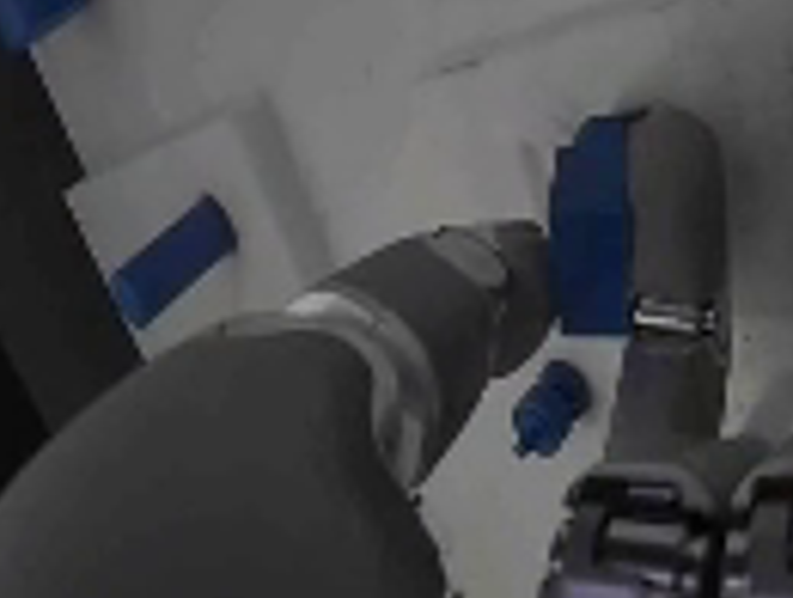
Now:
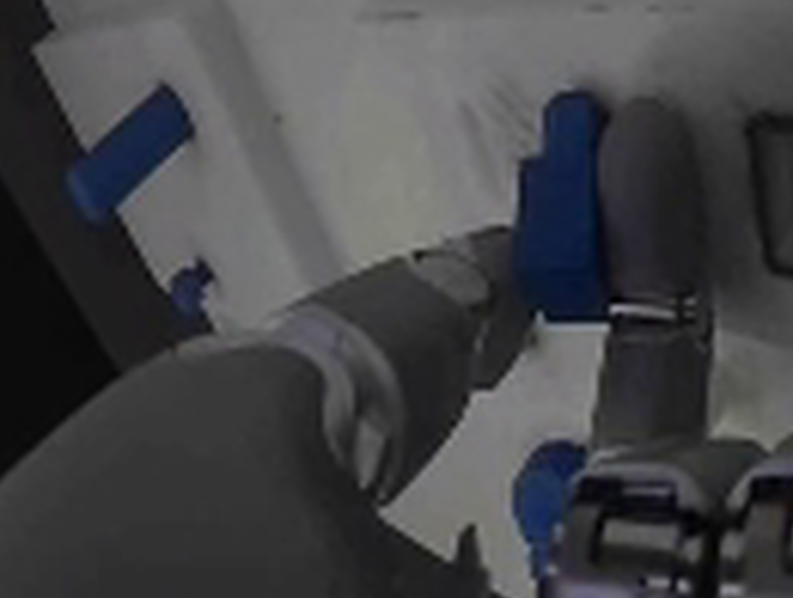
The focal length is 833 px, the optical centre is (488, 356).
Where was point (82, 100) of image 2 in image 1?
[114, 230]
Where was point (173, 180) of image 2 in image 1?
[209, 294]
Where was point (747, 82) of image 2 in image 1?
out of view
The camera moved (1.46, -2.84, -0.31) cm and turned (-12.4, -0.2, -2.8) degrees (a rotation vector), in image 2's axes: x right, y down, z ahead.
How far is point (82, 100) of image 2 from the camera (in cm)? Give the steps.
Same point in image 1: (114, 230)
Lens distortion: too large to triangulate
Depth by eye ≈ 28.1 cm
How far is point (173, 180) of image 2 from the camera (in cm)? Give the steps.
Same point in image 1: (209, 294)
Lens distortion: too large to triangulate
Depth by eye ≈ 26.2 cm
